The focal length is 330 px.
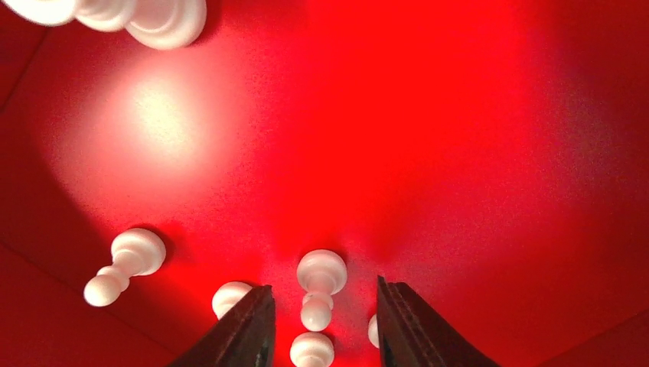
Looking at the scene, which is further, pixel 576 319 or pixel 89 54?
pixel 576 319

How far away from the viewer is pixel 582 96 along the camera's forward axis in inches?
3.20

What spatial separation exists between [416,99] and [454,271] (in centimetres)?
5.7

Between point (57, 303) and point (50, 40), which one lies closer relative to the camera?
point (50, 40)

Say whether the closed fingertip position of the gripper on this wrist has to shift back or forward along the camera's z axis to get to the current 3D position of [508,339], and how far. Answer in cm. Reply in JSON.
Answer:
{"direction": "forward", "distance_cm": 2.0}

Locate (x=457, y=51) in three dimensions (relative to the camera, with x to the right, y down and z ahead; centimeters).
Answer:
(3.1, -3.2, 7.8)

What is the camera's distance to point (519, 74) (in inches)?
3.14

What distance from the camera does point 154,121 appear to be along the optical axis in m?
0.088

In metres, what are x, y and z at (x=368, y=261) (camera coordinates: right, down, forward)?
(0.013, 0.024, 0.104)

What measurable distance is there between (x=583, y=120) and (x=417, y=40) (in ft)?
0.159

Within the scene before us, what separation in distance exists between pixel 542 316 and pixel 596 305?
0.056 feet

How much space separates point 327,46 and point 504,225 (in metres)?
0.072

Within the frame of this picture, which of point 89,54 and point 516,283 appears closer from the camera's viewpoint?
point 89,54

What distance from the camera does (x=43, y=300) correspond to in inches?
4.13

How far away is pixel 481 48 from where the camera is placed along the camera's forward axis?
7.8 cm

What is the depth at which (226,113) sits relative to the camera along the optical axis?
0.086 meters

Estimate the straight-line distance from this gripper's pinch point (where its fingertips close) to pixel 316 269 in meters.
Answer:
0.011

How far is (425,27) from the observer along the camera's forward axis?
0.076 metres

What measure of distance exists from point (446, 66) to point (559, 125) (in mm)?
34

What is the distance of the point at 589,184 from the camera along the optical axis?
0.091m

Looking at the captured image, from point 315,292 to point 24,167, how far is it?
0.092 metres

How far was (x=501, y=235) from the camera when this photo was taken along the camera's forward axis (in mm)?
99

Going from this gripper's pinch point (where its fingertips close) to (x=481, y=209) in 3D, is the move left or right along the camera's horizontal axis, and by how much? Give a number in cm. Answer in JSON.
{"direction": "right", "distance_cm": 4.3}

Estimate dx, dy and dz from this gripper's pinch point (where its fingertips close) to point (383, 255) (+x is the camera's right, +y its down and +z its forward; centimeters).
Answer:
(1.6, -1.2, 0.8)

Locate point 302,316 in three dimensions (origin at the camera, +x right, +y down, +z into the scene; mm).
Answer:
(-6, 34, 86)
